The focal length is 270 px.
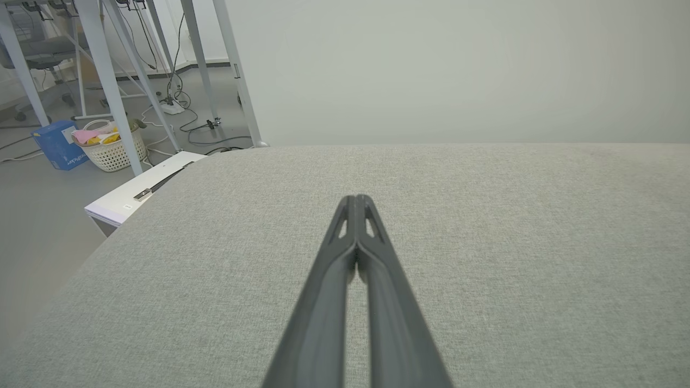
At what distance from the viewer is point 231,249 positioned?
0.934 feet

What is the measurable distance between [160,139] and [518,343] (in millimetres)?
1702

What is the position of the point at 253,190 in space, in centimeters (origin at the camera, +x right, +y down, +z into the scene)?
(-12.7, -0.5, 36.6)

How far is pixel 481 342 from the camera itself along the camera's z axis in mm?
198

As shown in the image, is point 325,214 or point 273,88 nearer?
point 325,214

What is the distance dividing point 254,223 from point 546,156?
17.05 inches

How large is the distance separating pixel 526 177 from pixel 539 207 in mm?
61

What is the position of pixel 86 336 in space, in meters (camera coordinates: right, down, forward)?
(-0.226, 0.125, 0.222)

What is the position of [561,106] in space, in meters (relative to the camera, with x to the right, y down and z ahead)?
(0.493, -0.200, 0.581)

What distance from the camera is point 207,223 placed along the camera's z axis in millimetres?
323

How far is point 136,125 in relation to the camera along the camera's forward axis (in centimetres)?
122.0

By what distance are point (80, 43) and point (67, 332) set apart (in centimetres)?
247.5

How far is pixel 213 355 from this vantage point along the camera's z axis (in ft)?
0.68

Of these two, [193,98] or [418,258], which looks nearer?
[418,258]

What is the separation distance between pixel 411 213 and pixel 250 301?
189 mm

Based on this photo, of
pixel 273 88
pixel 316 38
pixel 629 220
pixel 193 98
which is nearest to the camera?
pixel 629 220

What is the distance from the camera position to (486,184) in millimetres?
335

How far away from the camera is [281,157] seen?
444 millimetres

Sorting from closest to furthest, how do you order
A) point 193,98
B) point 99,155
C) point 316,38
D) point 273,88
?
point 316,38 → point 273,88 → point 99,155 → point 193,98

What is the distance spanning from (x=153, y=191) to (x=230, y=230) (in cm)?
58.2

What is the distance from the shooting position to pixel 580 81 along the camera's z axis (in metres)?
0.54

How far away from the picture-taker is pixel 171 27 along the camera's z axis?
2.18 m

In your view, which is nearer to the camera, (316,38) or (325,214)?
(325,214)
